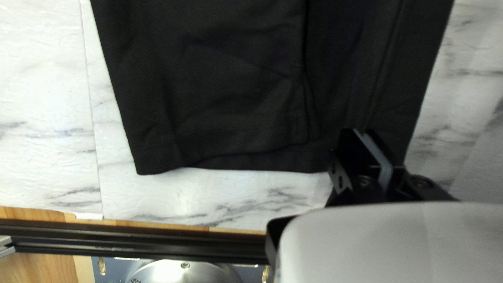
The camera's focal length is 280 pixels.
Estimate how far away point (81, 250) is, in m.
0.25
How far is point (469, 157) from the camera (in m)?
0.24
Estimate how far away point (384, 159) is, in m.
0.12
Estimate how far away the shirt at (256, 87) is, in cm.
19.6
